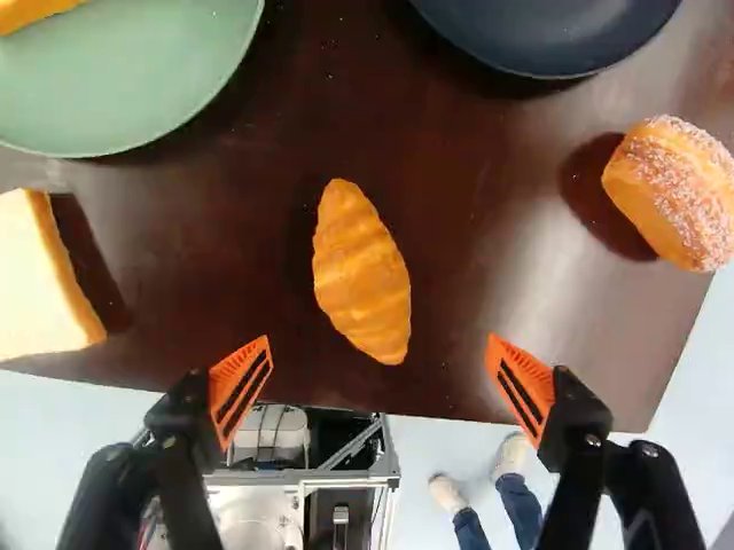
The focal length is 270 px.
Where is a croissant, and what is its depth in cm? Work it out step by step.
Location: (360, 272)
Opposite edges: (361, 190), (361, 350)
Span in the image = 350 − 190 = 160 px
Actual span ≈ 11.5 cm
Depth = focal length × actual span / span in the image = 270 × 11.5 / 160 = 19.4 cm
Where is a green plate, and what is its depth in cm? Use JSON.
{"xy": [108, 75], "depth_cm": 17.0}
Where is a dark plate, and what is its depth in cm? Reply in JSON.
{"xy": [539, 39], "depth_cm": 19.3}
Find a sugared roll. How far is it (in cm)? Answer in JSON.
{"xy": [669, 177], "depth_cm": 18.2}
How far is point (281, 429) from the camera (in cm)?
63.3
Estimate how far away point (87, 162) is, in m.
0.187
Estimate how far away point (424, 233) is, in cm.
22.3
